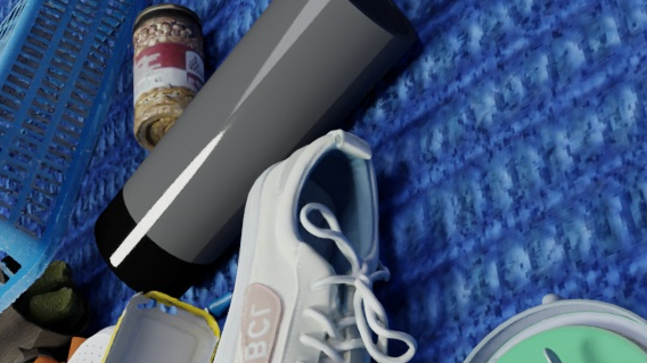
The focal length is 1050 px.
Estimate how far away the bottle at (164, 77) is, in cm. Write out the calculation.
Endpoints: (153, 5), (153, 148)
Actual size ≈ 11.0 cm
Size in pixels = 148 - 5 = 143 px
Distance from the camera = focal length * actual size / size in pixels = 1050 * 11.0 / 143 = 80.8 cm
